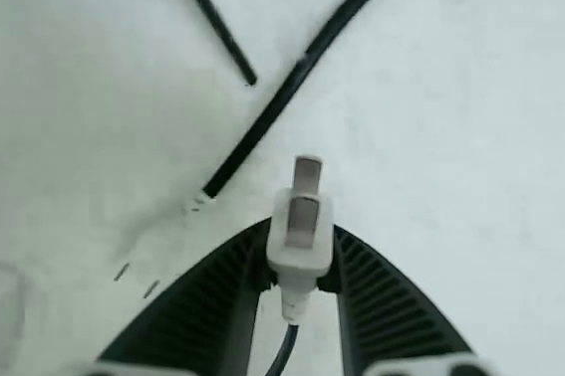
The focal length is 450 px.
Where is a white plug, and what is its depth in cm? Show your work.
Location: (302, 225)
Edge pixels: (268, 238), (332, 241)
Size in pixels = sqrt((332 - 268)**2 + (241 - 238)**2) = 64 px
Physical size ~ 1.7 cm
Depth = focal length * physical size / size in pixels = 450 * 1.7 / 64 = 12.0 cm
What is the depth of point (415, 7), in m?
0.137
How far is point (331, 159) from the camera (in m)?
0.159
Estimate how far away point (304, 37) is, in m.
0.143
